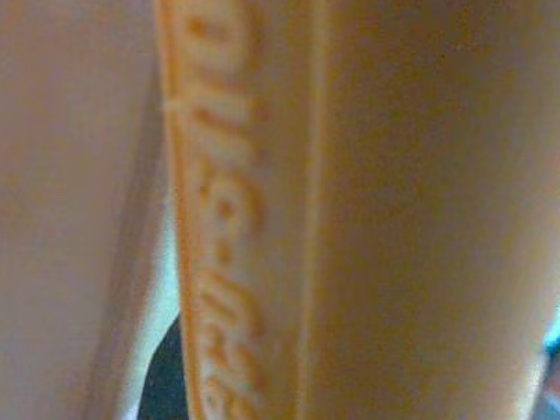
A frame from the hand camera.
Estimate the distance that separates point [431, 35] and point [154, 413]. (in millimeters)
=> 58 millimeters
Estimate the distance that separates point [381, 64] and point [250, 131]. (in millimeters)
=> 13 millimeters
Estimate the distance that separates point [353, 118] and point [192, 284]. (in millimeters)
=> 27 millimeters
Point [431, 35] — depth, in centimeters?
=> 4.1 centimeters
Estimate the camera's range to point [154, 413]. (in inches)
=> 2.9 inches
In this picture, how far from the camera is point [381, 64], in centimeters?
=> 4.3 centimeters
